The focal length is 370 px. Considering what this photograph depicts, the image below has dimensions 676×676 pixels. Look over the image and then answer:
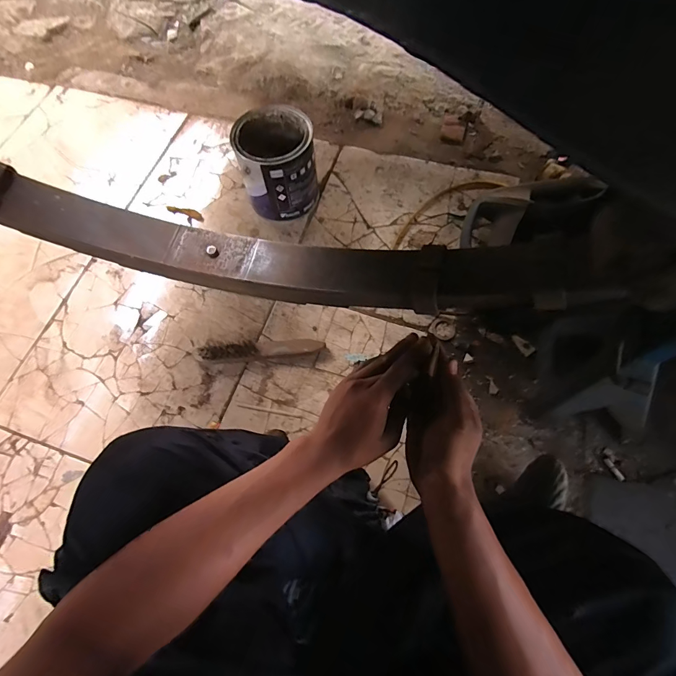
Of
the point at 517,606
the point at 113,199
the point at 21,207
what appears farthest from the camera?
the point at 113,199

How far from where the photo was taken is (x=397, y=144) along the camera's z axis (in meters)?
0.821

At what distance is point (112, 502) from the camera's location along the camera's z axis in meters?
0.357

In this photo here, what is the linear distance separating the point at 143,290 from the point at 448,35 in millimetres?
685

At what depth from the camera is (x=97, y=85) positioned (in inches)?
35.33

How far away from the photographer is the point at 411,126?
0.833 m

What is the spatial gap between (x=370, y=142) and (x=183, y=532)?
0.818 metres

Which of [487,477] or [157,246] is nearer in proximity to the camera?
[157,246]

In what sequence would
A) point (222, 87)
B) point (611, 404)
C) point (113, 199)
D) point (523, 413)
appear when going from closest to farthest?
1. point (611, 404)
2. point (523, 413)
3. point (113, 199)
4. point (222, 87)

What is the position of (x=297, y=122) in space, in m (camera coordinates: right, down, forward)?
(-0.075, -0.401, 0.691)

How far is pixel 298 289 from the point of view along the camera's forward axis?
1.433 ft

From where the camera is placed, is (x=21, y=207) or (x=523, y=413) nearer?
(x=21, y=207)

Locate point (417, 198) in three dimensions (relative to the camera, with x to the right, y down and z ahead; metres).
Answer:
(0.166, -0.290, 0.772)

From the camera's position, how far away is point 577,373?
0.567 metres

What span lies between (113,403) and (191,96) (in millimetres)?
739

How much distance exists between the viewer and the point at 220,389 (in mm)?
646

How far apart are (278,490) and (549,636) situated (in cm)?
25.9

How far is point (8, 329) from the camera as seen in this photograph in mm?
665

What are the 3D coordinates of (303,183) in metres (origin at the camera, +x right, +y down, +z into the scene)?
(-0.065, -0.290, 0.699)

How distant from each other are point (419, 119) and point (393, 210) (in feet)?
0.822

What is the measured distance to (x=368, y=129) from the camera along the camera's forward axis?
84.6cm

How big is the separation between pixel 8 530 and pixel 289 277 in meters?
0.579

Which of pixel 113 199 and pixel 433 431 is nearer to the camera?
pixel 433 431
